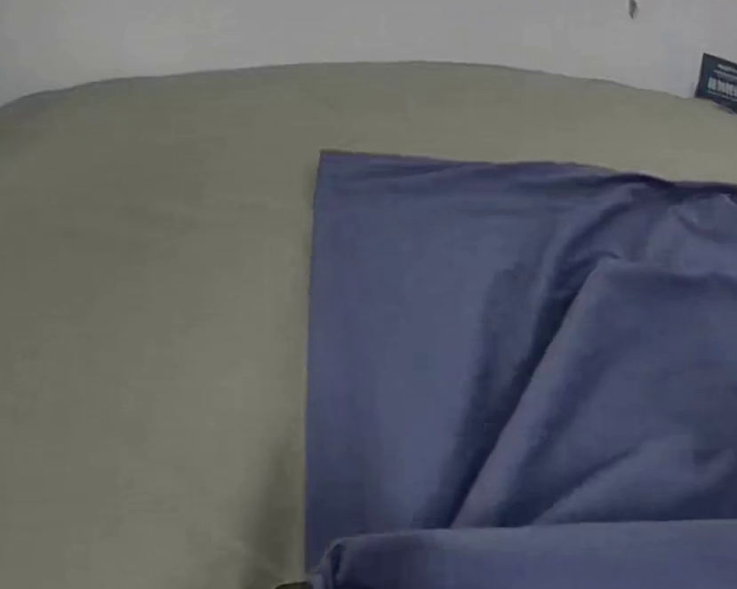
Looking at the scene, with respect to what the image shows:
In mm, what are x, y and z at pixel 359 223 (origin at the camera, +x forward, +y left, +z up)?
(361, 6, 51)

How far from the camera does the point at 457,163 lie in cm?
44.5

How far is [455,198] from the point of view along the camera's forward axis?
1.274 ft

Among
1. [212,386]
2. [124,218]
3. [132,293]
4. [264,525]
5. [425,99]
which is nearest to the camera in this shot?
[264,525]

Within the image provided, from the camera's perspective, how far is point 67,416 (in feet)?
0.739

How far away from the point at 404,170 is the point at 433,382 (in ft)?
0.763

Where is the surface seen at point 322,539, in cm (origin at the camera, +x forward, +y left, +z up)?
(18.2, 1.8, -9.7)

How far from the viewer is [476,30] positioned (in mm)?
983

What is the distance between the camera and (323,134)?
54.5 centimetres

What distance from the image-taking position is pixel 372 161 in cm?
44.4

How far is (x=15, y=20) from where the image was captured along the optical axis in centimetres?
85.7

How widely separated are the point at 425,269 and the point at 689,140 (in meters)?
0.616

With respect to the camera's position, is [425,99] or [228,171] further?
[425,99]

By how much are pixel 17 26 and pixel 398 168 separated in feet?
3.444

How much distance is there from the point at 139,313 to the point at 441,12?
0.946m

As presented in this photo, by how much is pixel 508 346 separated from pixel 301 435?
0.122m

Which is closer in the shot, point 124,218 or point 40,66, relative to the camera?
point 124,218

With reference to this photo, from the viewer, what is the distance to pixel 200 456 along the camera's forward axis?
21.2 cm

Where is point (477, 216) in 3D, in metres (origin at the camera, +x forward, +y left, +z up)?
(0.369, -0.081, 0.059)

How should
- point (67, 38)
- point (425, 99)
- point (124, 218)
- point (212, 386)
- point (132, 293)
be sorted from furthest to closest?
point (67, 38)
point (425, 99)
point (124, 218)
point (132, 293)
point (212, 386)

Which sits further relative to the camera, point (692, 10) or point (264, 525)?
point (692, 10)

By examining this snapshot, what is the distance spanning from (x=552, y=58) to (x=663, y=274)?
89.9cm

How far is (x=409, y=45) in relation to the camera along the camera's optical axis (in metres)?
1.000
